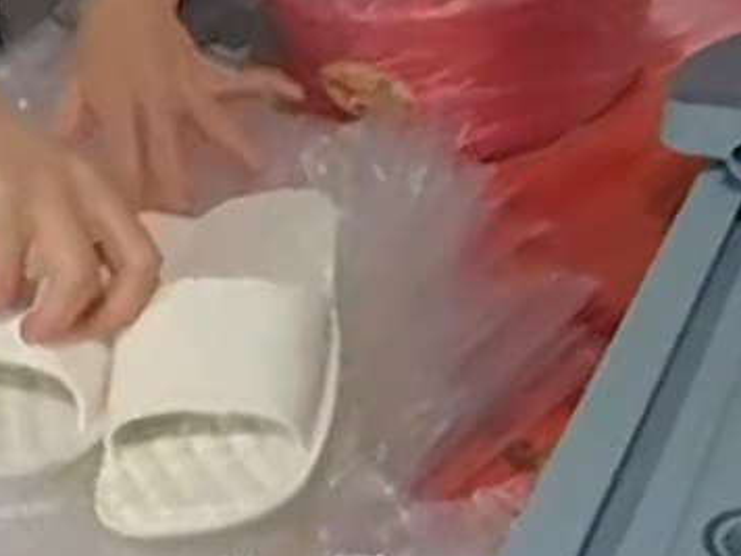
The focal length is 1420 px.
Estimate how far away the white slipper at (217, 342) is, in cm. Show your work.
Opposite edges: (248, 195), (203, 534)
Actual span across the line of sight ≈ 16.8 cm
Span in pixels = sqrt((248 - 203)^2 + (534 - 195)^2) = 342 px
Depth = focal length * actual span / span in pixels = 1420 * 16.8 / 342 = 69.8 cm
